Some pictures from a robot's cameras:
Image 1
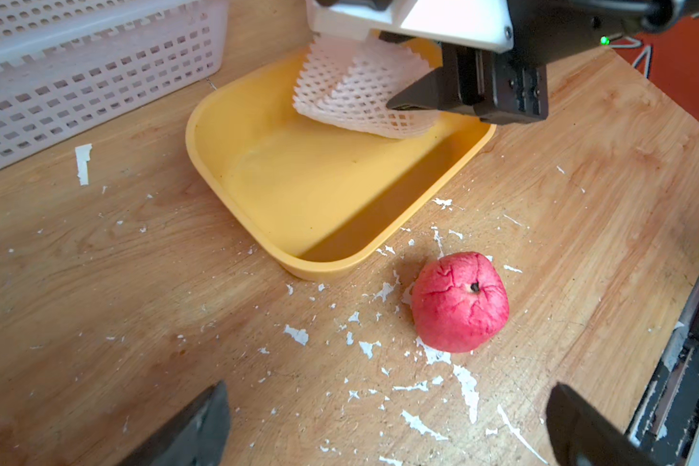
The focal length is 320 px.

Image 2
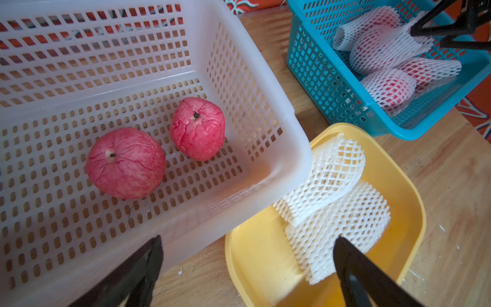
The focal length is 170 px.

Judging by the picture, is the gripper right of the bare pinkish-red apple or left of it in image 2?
right
